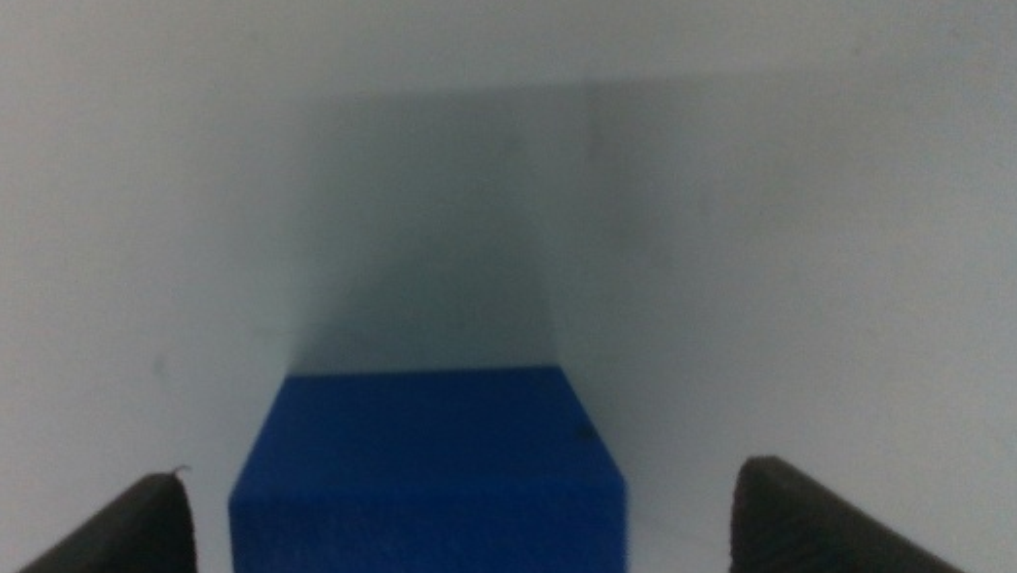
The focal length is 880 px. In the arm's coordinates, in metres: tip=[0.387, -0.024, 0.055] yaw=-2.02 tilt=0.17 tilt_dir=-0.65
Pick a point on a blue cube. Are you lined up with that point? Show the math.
Blue cube: pixel (431, 521)
Where the gripper would land: (469, 522)
Gap right in the picture ≈ -0.006 m
Gap up in the picture ≈ 0.003 m
Picture right, in the arm's axes = (cos(yaw), sin(yaw)) = (cos(-2.02), sin(-2.02)) = (-0.434, -0.901)
Picture up, in the arm's axes = (-sin(yaw), cos(yaw)) = (0.901, -0.434)
Move = gap right × picture right + gap up × picture up = -0.006 × (-0.434, -0.901) + 0.003 × (0.901, -0.434) = (0.005, 0.004) m
Goal = tip + move = (0.387, -0.024) + (0.005, 0.004) = (0.392, -0.020) m
Distance to move = √(0.005² + 0.004²) = 0.006 m
Lined up (within 0.02 m)? 0.006 < 0.02, so yes
